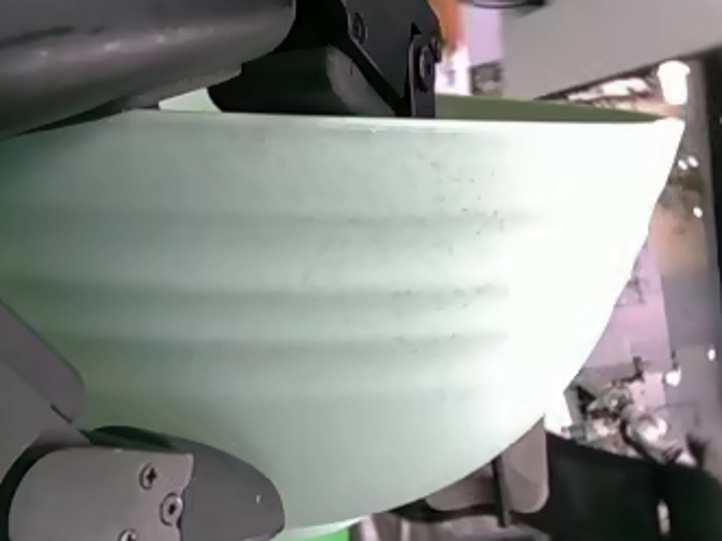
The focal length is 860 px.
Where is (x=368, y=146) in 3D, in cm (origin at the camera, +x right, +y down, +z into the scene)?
(0.1, -1.7, 11.8)

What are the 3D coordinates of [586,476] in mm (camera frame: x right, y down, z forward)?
(505, 466, 1960)

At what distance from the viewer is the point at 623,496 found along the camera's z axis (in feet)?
6.465

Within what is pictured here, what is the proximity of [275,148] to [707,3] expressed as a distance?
1.161 m

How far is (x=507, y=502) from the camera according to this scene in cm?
174.8

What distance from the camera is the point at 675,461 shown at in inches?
80.32

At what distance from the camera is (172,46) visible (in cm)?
9.7

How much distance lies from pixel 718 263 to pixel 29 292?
17.836 ft

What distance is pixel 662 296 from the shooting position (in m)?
5.202

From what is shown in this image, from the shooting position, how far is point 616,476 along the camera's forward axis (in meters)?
2.003

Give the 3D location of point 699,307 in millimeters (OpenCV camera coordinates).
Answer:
(1988, 218, 5157)

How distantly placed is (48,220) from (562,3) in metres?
1.243

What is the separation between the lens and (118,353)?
0.434ft

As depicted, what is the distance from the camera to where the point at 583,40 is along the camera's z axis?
3.880ft

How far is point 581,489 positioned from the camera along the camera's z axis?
192.9cm
